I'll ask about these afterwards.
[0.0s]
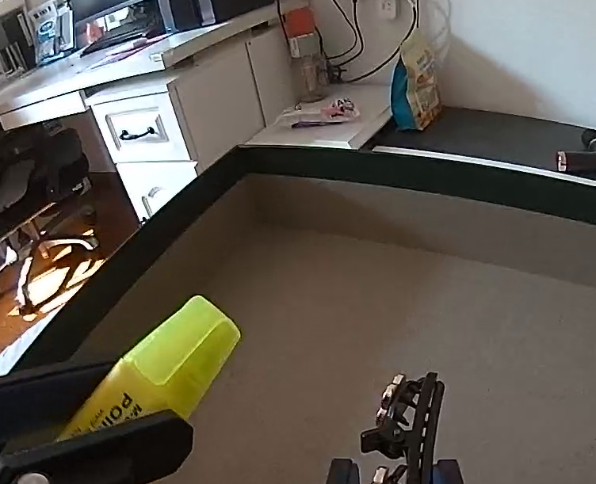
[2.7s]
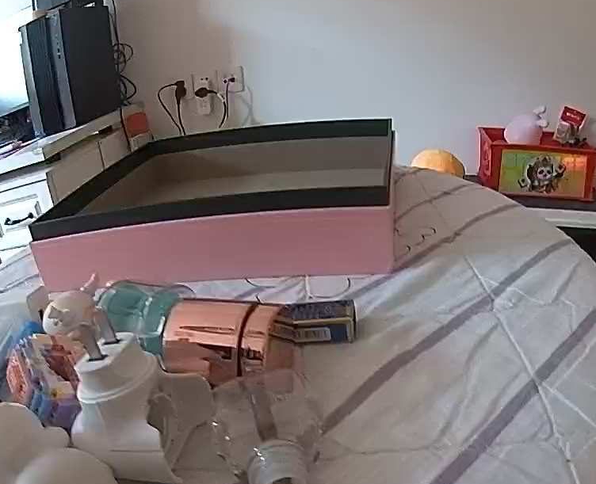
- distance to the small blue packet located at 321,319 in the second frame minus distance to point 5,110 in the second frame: -126.5 centimeters
